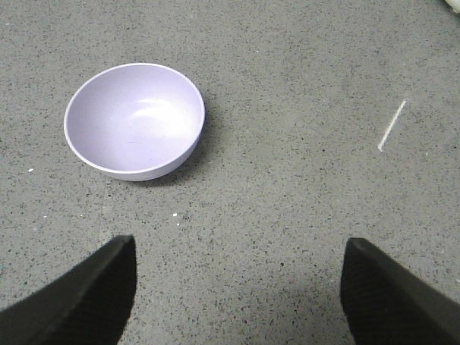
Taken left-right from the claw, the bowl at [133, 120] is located twelve centimetres to the left.
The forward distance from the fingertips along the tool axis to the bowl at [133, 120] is thirty-one centimetres.
